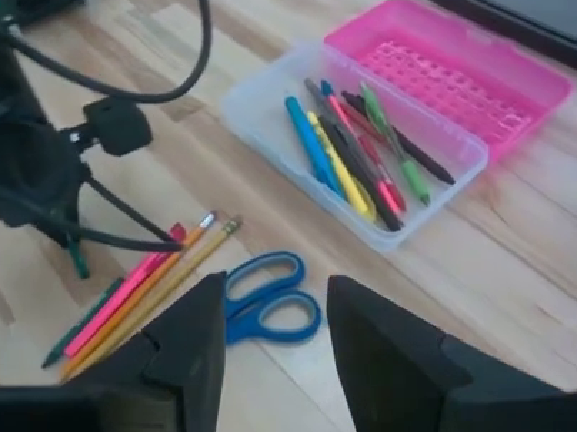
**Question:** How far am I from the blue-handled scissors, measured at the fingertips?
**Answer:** My estimate: 10 inches.

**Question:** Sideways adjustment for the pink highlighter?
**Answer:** Something like 3 inches to the left.

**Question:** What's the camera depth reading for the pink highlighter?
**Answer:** Depth: 15 inches.

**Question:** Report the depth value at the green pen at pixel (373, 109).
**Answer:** Its depth is about 17 inches.

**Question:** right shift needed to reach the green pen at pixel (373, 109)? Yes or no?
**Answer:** yes

